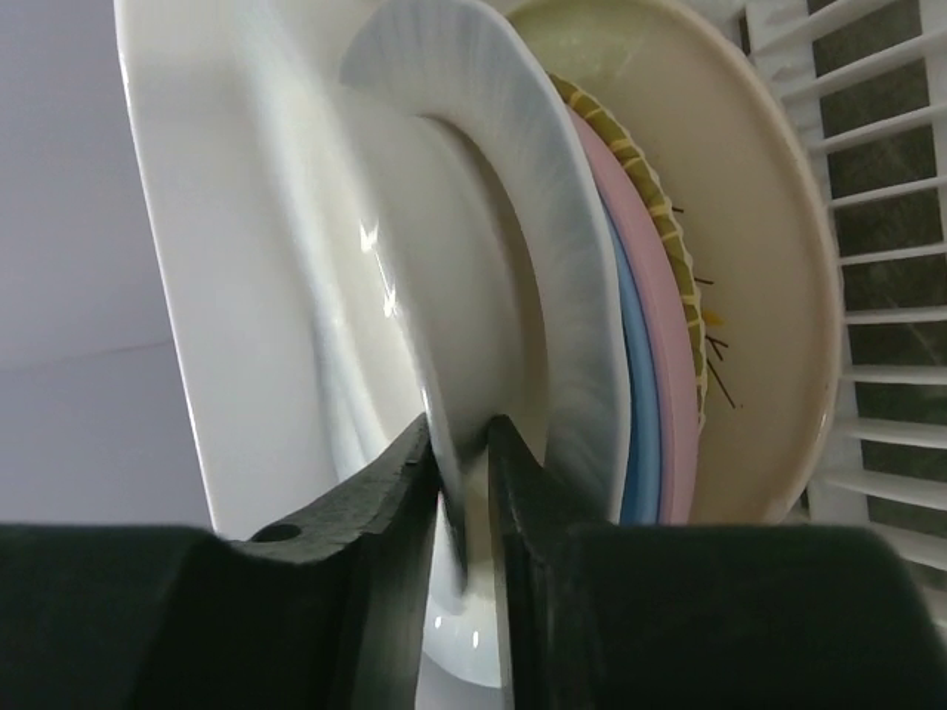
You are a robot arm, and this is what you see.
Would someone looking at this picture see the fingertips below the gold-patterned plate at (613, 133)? yes
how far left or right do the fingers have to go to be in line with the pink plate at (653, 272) 4.0 centimetres to the right
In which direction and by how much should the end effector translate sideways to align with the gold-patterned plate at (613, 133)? 3.8 centimetres to the right
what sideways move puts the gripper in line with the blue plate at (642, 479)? 3.8 centimetres to the right
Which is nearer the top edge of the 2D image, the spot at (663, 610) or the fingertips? the fingertips
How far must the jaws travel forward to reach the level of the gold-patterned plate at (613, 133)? 5.6 centimetres
